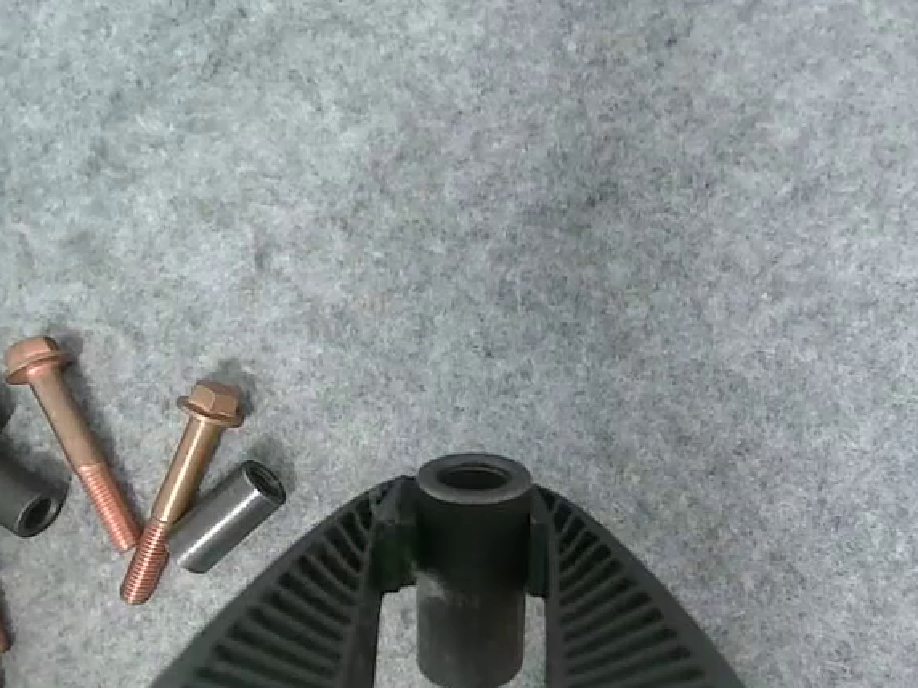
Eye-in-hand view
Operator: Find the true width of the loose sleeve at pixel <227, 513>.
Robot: 0.017 metres
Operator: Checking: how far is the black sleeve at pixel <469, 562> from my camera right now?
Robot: 0.121 metres
